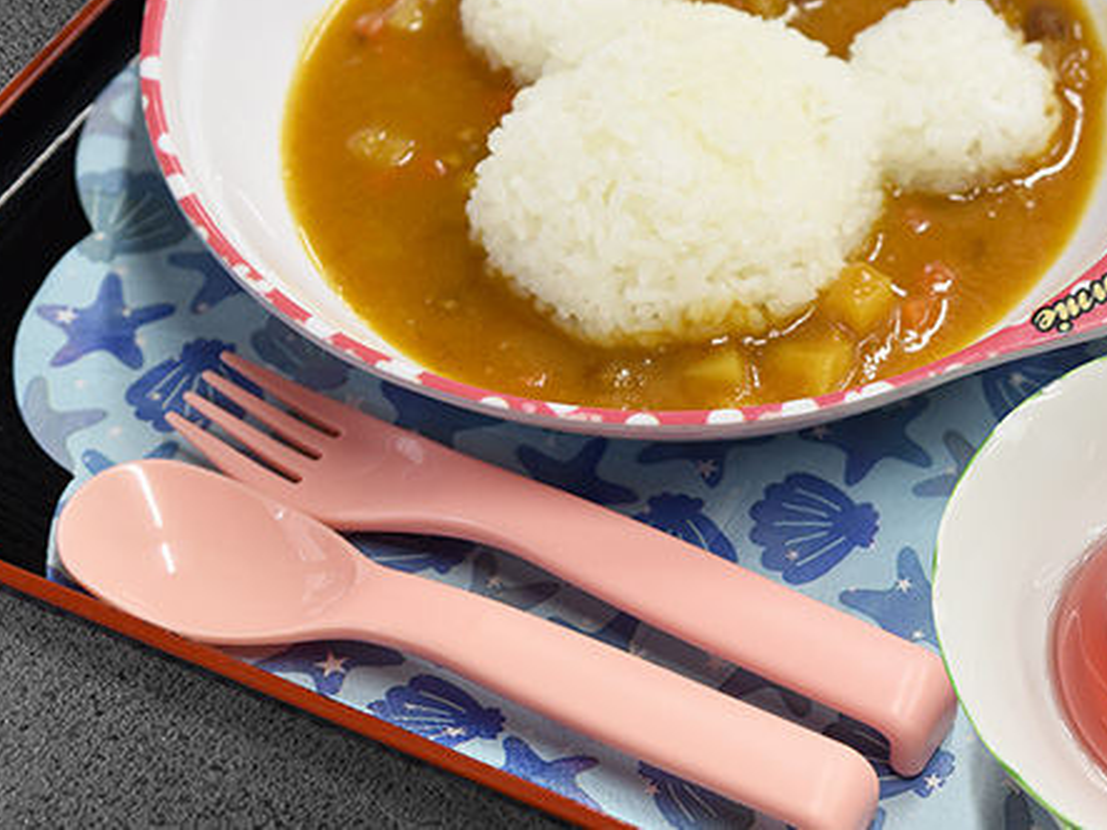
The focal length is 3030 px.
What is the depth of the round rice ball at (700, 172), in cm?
50.7
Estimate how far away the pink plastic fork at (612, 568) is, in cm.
46.9
